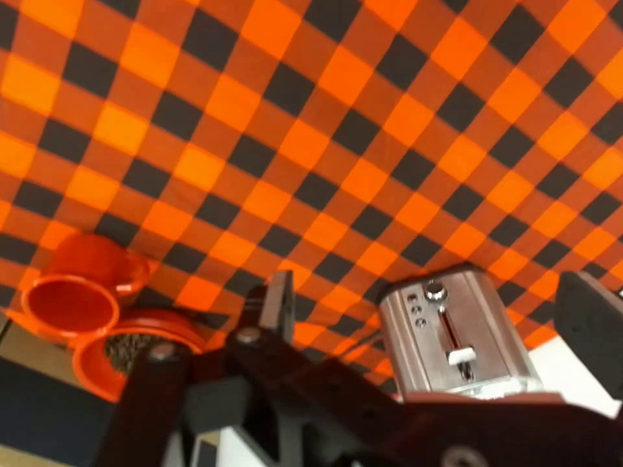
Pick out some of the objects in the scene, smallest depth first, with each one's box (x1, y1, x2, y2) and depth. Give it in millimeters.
1. orange mug: [21, 234, 149, 341]; 485 mm
2. silver toaster: [380, 265, 543, 399]; 543 mm
3. orange bowl: [72, 309, 205, 403]; 615 mm

